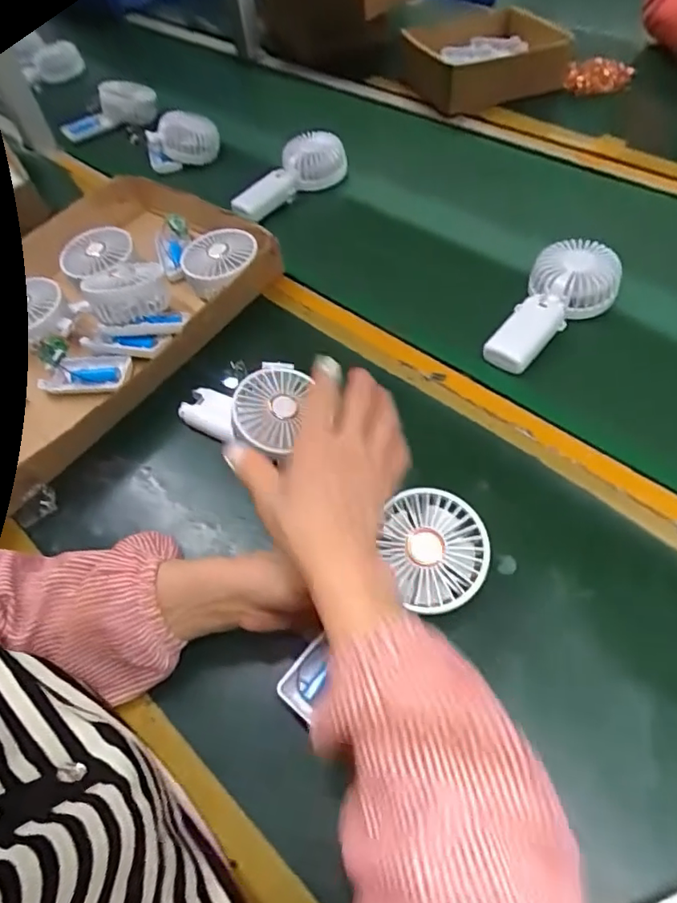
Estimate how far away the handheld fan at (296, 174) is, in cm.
76.8
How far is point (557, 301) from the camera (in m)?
0.552
